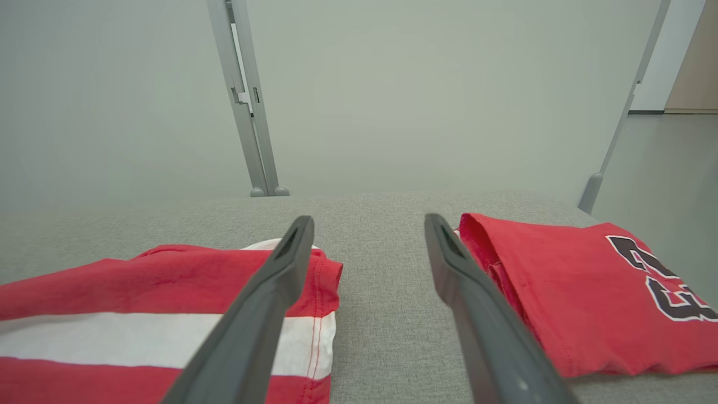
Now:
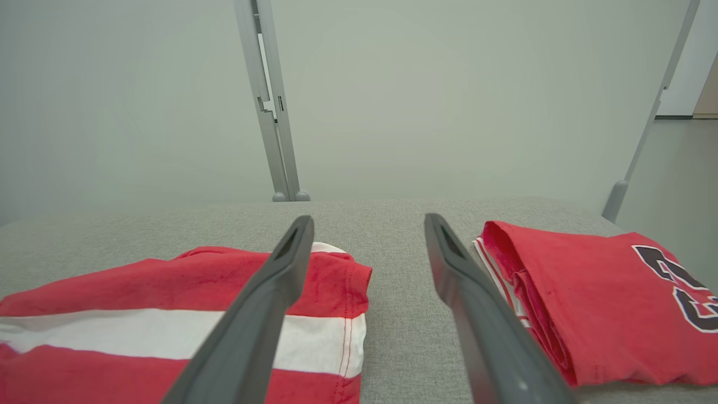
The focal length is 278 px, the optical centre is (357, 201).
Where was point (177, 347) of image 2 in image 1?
[133, 353]
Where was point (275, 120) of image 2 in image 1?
[251, 114]
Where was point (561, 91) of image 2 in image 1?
[538, 84]
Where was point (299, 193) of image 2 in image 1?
[278, 188]
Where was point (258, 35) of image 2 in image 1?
[231, 25]
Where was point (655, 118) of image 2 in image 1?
[628, 112]
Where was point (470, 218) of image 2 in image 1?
[449, 211]
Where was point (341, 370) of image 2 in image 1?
[309, 372]
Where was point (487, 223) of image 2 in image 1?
[463, 215]
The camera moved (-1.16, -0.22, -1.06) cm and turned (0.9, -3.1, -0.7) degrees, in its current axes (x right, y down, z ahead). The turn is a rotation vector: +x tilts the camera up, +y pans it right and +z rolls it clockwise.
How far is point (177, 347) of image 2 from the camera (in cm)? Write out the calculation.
Match in image 1: (133, 353)
Lens distortion: too large to triangulate
Estimated depth ≈ 19.2 cm
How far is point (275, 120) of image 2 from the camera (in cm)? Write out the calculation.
Match in image 1: (251, 114)
Lens distortion: small
Without the rotation = (251, 114) rotated by (-0.9, 3.1, 0.7) degrees = (269, 119)
Parallax in x = 269 − 275 = -6 px, too small to triangulate
Estimated depth ≈ 72.1 cm
